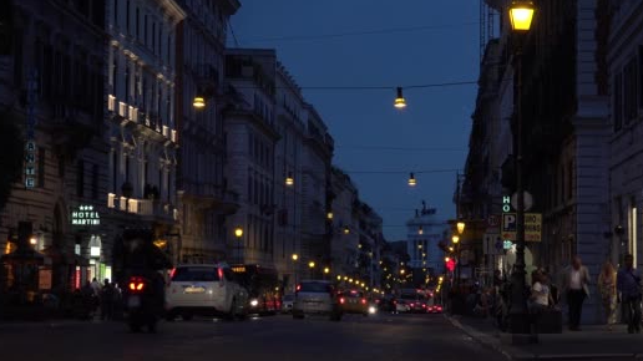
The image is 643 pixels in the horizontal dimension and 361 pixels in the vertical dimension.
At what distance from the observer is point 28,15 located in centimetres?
5126

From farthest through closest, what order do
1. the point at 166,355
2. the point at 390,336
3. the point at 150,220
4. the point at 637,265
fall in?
the point at 150,220 → the point at 637,265 → the point at 390,336 → the point at 166,355

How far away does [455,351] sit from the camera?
24.7m

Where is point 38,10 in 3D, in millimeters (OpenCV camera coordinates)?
(-9943, -5967, 52598)

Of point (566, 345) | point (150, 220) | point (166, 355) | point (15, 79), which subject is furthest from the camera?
point (150, 220)

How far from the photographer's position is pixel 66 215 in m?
57.2

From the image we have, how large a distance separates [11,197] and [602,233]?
19370 mm

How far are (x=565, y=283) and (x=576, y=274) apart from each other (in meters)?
1.63

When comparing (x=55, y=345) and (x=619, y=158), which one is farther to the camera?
(x=619, y=158)

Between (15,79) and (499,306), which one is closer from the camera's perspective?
(499,306)

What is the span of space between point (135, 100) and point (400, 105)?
17540mm

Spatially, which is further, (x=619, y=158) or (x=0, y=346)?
(x=619, y=158)

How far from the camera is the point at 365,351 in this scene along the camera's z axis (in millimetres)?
23125

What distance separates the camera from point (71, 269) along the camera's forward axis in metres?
57.5

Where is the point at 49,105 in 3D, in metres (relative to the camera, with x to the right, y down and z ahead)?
(-9.84, -2.73, 54.22)

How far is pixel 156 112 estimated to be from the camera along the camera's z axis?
75.9 meters

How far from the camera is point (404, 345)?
85.3 feet

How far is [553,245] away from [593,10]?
536 inches

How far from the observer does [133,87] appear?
2775 inches

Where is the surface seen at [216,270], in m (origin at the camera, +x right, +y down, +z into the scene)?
(-2.89, 2.48, 41.19)

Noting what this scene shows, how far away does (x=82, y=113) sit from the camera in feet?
191

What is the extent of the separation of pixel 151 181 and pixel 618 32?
39.0 meters

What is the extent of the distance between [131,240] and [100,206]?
27.5 m
